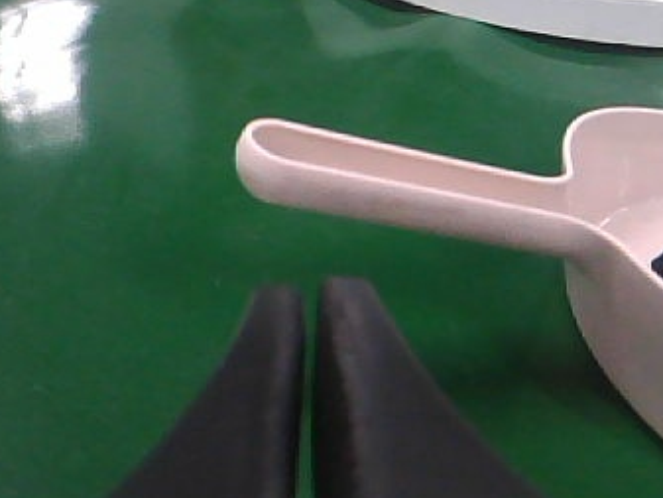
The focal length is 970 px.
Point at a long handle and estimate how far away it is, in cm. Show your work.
Pixel: (296, 166)
Edge pixels: (237, 153), (583, 221)
Span in the image = sqrt((583 - 237)**2 + (221 - 153)**2) = 353 px
Physical span ~ 11.7 cm
Distance = focal length * physical span / span in the image = 970 * 11.7 / 353 = 32.2 cm
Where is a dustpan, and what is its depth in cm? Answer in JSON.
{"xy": [654, 182], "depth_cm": 45.0}
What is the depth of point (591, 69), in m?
0.604
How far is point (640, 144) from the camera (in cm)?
44.0
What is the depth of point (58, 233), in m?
0.427
